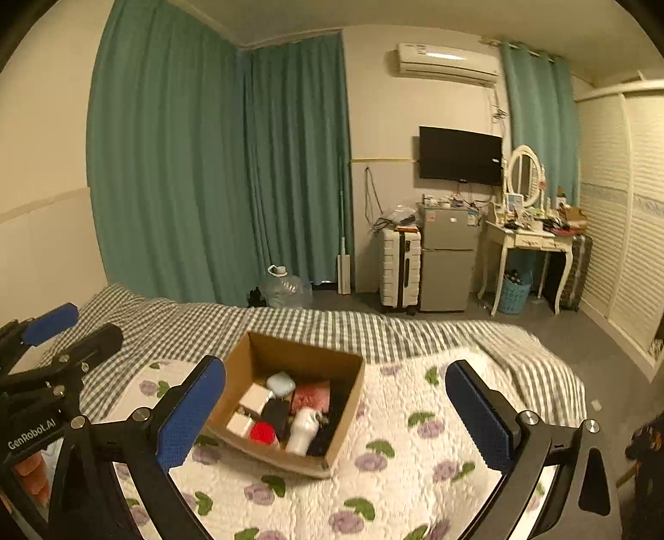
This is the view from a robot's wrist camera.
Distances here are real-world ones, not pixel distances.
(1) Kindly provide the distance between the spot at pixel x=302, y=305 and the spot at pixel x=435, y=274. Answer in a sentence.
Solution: Measured in 3D, the distance from the spot at pixel x=302, y=305 to the spot at pixel x=435, y=274 is 3.3 feet.
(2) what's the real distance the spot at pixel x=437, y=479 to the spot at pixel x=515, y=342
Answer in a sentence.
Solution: The spot at pixel x=437, y=479 and the spot at pixel x=515, y=342 are 1.3 feet apart.
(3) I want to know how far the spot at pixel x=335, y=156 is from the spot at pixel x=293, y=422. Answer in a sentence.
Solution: In the real scene, the spot at pixel x=335, y=156 and the spot at pixel x=293, y=422 are separated by 7.0 feet, point to point.
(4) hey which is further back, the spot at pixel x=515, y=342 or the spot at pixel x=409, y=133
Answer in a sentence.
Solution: When the spot at pixel x=515, y=342 and the spot at pixel x=409, y=133 are compared by camera distance, the farther is the spot at pixel x=409, y=133.
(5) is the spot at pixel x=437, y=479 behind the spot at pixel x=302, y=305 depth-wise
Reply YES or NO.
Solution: NO.
